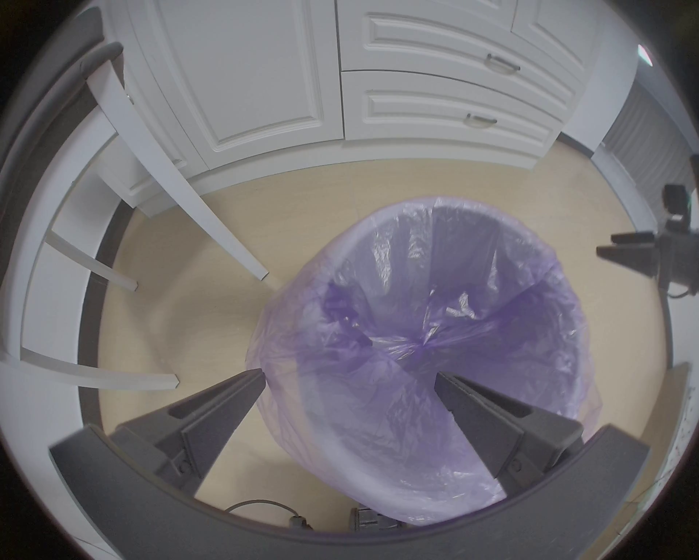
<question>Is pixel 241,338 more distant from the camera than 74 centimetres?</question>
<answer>no</answer>
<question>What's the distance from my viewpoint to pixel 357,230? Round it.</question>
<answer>13 centimetres</answer>
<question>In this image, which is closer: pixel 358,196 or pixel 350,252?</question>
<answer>pixel 350,252</answer>
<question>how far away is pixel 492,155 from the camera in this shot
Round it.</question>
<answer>49 centimetres</answer>
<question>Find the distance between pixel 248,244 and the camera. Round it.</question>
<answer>42 centimetres</answer>
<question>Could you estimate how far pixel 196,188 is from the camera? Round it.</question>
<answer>48 centimetres</answer>
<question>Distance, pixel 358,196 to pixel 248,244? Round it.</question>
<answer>30 centimetres</answer>
